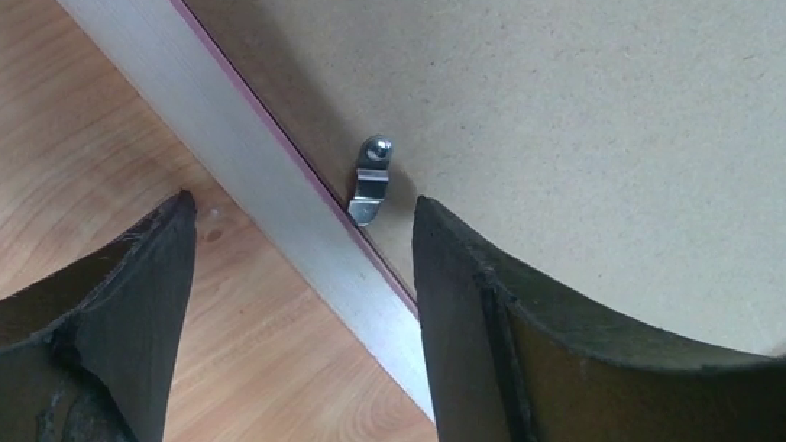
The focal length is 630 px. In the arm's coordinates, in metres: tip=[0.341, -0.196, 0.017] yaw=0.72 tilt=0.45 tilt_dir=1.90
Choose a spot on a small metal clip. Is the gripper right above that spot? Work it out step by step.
Small metal clip: at (375, 149)
Going straight down, the gripper lands at: (302, 207)
Gap right in the picture ≈ 0.018 m
Gap up in the picture ≈ 0.014 m
Picture right, in the arm's axes = (cos(yaw), sin(yaw)) = (cos(0.72), sin(0.72)) = (0.752, 0.659)
Picture up, in the arm's axes = (-sin(yaw), cos(yaw)) = (-0.659, 0.752)
Move = gap right × picture right + gap up × picture up = 0.018 × (0.752, 0.659) + 0.014 × (-0.659, 0.752) = (0.004, 0.022) m
Target = tip + move = (0.341, -0.196) + (0.004, 0.022) = (0.345, -0.174) m
Distance to move = √(0.004² + 0.022²) = 0.022 m
Lined up (within 0.02 m)? 0.022 ≥ 0.02, so no
